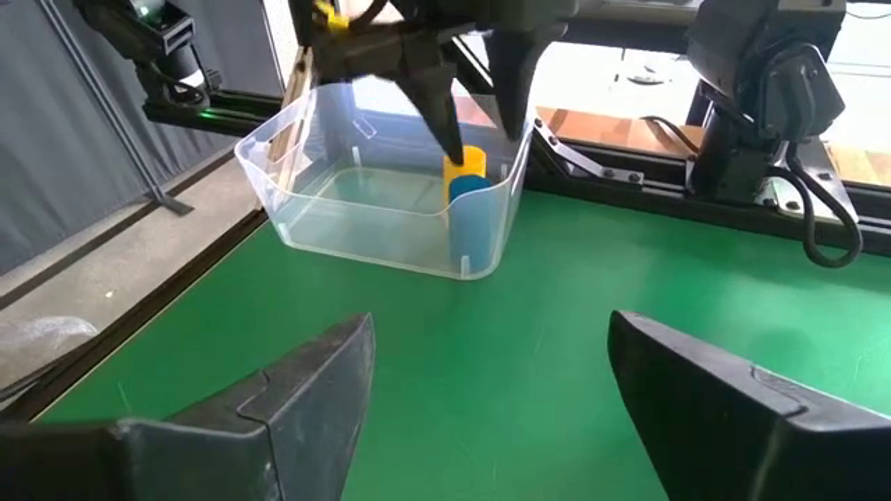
How big is the gap between the gripper tips and the yellow cylinder? Roughly is fine. Use a full sentence. The yellow cylinder lies roughly 23 centimeters from the fingertips.
